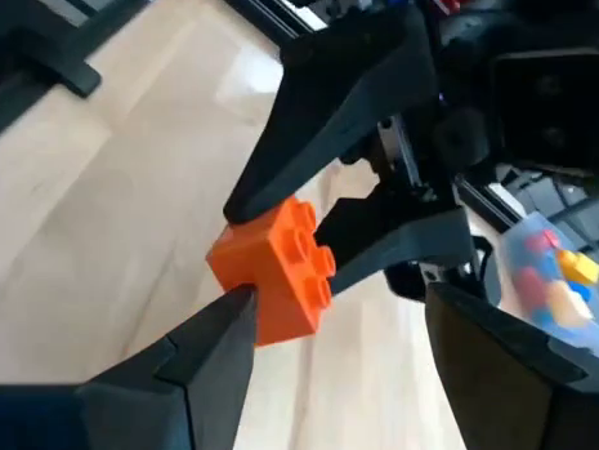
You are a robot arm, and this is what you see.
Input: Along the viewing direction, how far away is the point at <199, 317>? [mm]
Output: Roughly 82 mm
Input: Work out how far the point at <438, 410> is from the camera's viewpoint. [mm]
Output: Roughly 352 mm
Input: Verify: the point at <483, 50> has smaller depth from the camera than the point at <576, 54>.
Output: No
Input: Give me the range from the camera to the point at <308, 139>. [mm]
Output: Roughly 121 mm
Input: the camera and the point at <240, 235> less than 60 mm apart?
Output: No
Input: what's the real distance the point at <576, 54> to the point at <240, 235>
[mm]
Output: Roughly 117 mm
